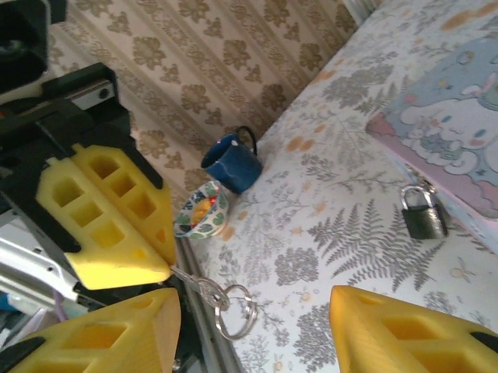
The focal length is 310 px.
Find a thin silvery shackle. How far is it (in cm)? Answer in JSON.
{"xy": [403, 196], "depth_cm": 27.1}
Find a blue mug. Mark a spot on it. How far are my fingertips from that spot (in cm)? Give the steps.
Where the fingertips would meet: at (255, 301), depth ~ 9.3 cm
Blue mug: at (233, 163), depth ~ 53.9 cm
Ahead = object depth - fingertip depth = 53.9 - 9.3 = 44.6 cm
Right of the fingertips ~ -3.2 cm
Down from the fingertips ~ -7.6 cm
Total distance = sqrt(ahead**2 + right**2 + down**2) = sqrt(44.6**2 + (-3.2)**2 + (-7.6)**2) = 45.4 cm
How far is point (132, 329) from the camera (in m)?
0.067
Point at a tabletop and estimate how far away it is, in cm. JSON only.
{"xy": [327, 233], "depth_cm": 36.0}
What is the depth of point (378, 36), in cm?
60.5
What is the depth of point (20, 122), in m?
0.122
